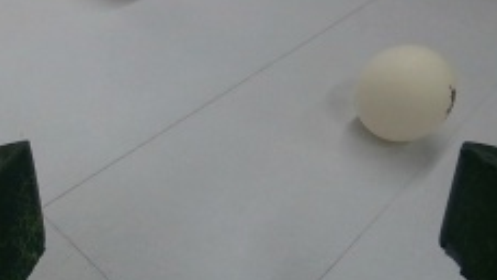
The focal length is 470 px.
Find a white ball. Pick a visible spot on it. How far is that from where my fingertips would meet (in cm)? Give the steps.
Where the fingertips would meet: at (232, 185), depth ≈ 10.8 cm
White ball: at (406, 90), depth ≈ 18.5 cm
Ahead = object depth - fingertip depth = 18.5 - 10.8 = 7.7 cm
Right of the fingertips ≈ 7.2 cm
Down from the fingertips ≈ -4.1 cm
Straight-line distance = √(ahead² + right² + down²) = √(7.7² + 7.2² + (-4.1)²) = 11.3 cm
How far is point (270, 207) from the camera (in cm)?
18.1
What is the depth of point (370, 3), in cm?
29.5
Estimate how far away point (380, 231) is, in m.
0.177
